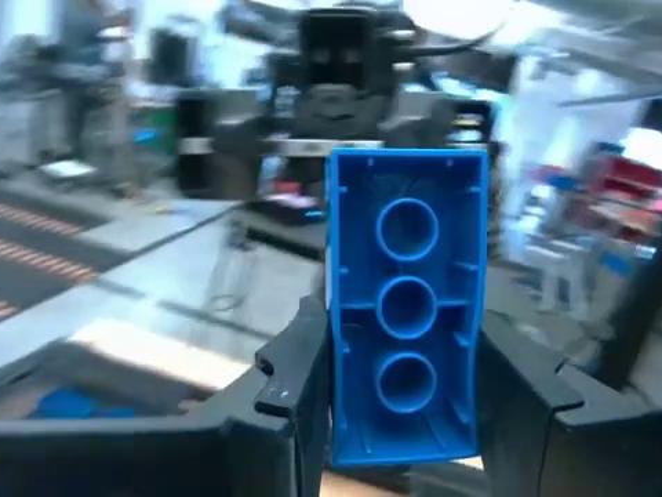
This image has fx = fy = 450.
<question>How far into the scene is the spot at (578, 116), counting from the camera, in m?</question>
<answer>4.13</answer>
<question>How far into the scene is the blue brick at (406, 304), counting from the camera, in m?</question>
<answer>0.09</answer>
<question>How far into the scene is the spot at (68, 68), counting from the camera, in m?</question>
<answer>3.84</answer>
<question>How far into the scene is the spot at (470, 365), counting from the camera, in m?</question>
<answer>0.09</answer>
